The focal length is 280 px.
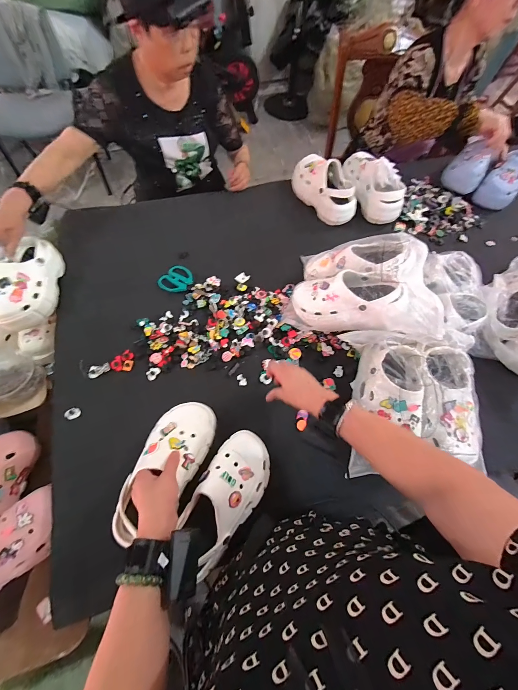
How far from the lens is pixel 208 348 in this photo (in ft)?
2.221

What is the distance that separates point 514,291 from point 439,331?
310mm

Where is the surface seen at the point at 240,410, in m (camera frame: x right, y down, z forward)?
(-0.041, 0.149, 0.640)

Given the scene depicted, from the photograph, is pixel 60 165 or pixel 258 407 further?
pixel 60 165

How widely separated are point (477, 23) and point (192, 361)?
4.095 feet

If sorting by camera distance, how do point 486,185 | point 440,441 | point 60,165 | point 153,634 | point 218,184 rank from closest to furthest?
point 153,634 → point 440,441 → point 60,165 → point 486,185 → point 218,184

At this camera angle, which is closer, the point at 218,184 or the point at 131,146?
the point at 131,146

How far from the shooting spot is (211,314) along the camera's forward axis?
2.357 ft

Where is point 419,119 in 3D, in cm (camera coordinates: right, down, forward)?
(46.9, -65.7, 82.8)

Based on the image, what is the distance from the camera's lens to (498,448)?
1062mm

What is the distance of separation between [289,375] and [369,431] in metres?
0.178

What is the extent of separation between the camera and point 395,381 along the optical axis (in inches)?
22.29

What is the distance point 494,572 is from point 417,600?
0.061 m

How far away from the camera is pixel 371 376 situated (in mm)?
603

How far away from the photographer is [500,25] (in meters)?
0.834

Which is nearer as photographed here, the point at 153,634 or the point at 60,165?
the point at 153,634

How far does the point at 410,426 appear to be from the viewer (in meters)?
0.543

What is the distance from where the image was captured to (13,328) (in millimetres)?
649

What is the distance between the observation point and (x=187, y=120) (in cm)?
92.5

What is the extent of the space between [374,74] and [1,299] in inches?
61.00

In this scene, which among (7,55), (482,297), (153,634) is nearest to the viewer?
(153,634)

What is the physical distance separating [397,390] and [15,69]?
2.457m

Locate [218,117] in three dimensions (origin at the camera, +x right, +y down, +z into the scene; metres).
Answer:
(-0.136, -0.769, 0.961)
